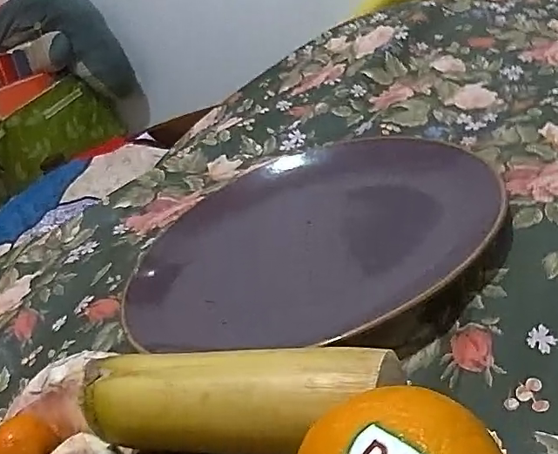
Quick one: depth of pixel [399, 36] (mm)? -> Roughly 529 mm.
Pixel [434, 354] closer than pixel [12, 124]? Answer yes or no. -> yes
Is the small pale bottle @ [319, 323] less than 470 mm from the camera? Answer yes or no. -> I don't see the small pale bottle anywhere in the frame.
